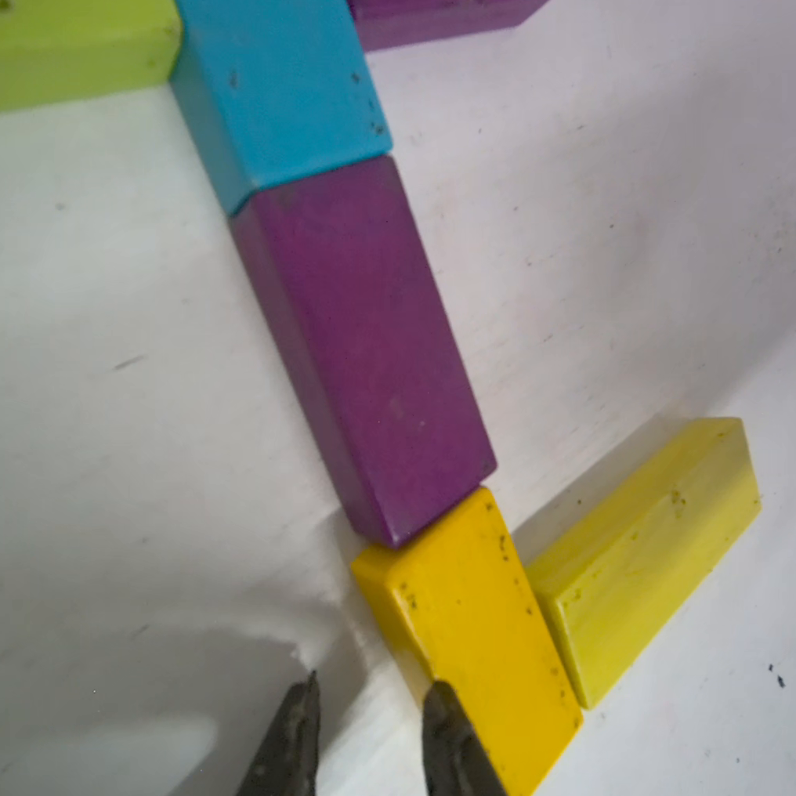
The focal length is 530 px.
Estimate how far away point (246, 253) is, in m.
0.09
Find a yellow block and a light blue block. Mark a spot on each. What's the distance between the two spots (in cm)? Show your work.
Yellow block: pixel (451, 598), depth ≈ 9.9 cm
Light blue block: pixel (273, 89), depth ≈ 8.0 cm
Difference across the image ≈ 8.4 cm
Depth difference = 9.9 - 8.0 = 1.9 cm
Total distance = √(difference across the image² + depth difference²) = √(8.4² + 1.9²) = 8.6 cm
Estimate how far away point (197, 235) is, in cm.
8.6
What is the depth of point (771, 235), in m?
0.19
